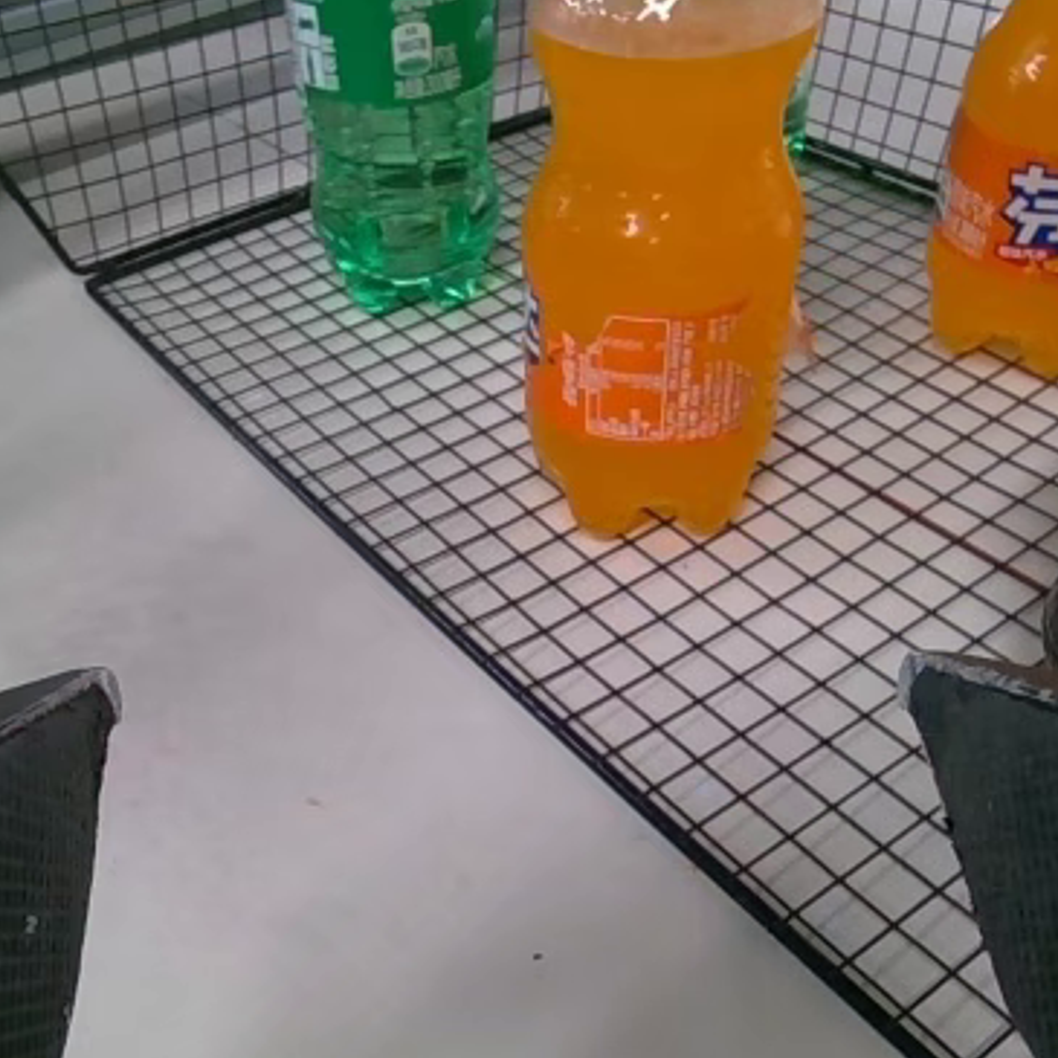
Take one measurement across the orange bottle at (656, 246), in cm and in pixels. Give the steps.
Physical span ≈ 6.5 cm
Endpoints: (521, 241), (802, 253)
Span in pixels = √((802 - 521)² + (253 - 241)²) = 281 px
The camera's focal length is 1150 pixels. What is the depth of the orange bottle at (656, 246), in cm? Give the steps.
Distance = focal length × physical span / span in pixels = 1150 × 6.5 / 281 = 26.6 cm
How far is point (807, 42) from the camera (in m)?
0.24
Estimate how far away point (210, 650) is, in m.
0.28
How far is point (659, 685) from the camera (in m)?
0.26
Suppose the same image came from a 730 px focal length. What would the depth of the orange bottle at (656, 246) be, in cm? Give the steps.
Distance = focal length × physical span / span in pixels = 730 × 6.5 / 281 = 16.9 cm
